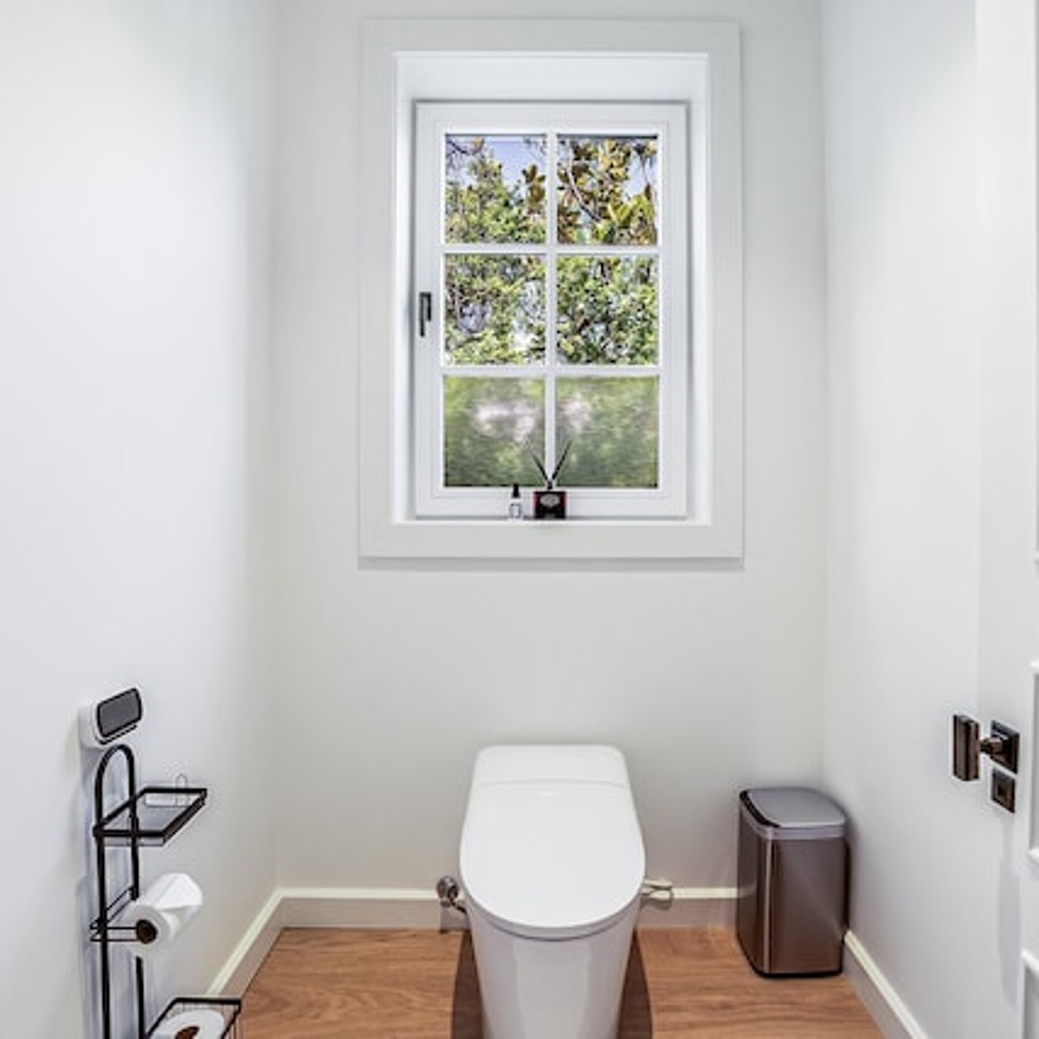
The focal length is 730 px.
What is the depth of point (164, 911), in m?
1.043
